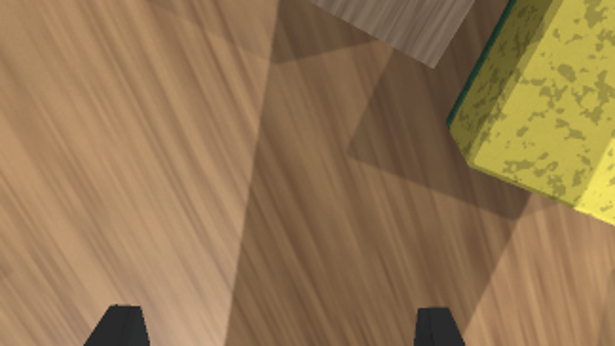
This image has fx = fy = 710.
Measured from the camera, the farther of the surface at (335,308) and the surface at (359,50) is the surface at (335,308).
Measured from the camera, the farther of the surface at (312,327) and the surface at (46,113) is the surface at (312,327).
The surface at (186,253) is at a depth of 27 centimeters.
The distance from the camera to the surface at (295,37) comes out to 24 centimeters.
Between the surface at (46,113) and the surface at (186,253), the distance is 7 centimeters.
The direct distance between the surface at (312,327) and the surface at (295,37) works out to 12 centimeters.
